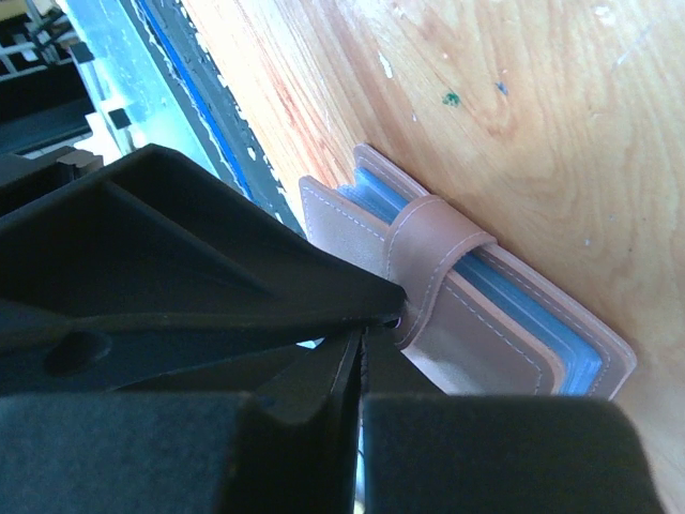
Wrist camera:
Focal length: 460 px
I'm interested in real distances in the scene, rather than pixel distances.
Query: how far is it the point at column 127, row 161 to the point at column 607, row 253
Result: 11 centimeters.
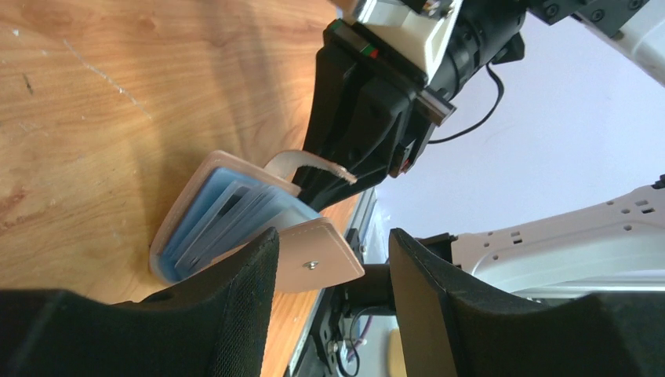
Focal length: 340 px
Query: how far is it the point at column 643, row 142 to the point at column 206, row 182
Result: 69 centimeters.
